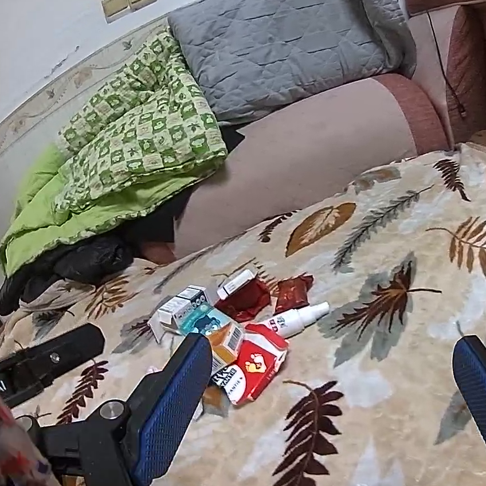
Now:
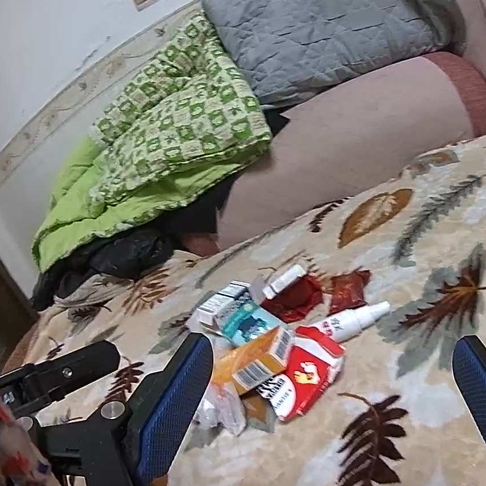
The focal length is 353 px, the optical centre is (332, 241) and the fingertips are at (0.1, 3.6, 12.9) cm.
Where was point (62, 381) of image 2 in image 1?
[50, 367]
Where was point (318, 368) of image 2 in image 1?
[265, 359]
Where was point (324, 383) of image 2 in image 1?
[270, 372]
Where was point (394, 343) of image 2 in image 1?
[332, 338]
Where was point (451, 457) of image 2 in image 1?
[381, 431]
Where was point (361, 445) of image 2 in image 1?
[303, 423]
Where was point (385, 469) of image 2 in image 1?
[324, 443]
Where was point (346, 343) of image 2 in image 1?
[290, 338]
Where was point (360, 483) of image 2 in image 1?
[303, 455]
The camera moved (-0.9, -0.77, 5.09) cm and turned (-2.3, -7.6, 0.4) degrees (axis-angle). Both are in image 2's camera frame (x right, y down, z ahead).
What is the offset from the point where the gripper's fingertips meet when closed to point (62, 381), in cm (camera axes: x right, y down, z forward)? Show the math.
Same point in image 1: (50, 367)
Lens distortion: too large to triangulate
Estimated depth: about 11.9 cm
Right of the camera: about -12.6 cm
Down from the camera: about 6.5 cm
Offset = (right, down, depth) - fingertips = (-12.6, 6.5, 11.9) - (0.1, 3.6, 12.9) = (-12.7, 2.9, -1.0) cm
Would closing now pinch that exact spot? no
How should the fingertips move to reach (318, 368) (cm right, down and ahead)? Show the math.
Same point in image 1: (265, 359)
Lens distortion: small
With the camera's turn undone = (265, 359) rotated by (2.3, 7.6, -0.4) degrees = (314, 342)
Shift in y = 342 - 368 = -26 px
Pixels from centre = 342 - 241 = 101 px
Depth = (focal length * move down - pixels from centre * move ahead) / shift = (353 * (-0.77) - 101 * 5.09) / (-26) = (-271.81 - 514.09) / (-26) = -785.9 / (-26) = 30.2 cm
Right of the camera: about -1.2 cm
Down from the camera: about 11.4 cm
Offset = (right, down, depth) - fingertips = (-1.2, 11.4, 30.2) - (0.1, 3.6, 12.9) = (-1.3, 7.8, 17.3) cm
Would closing now pinch that exact spot? no
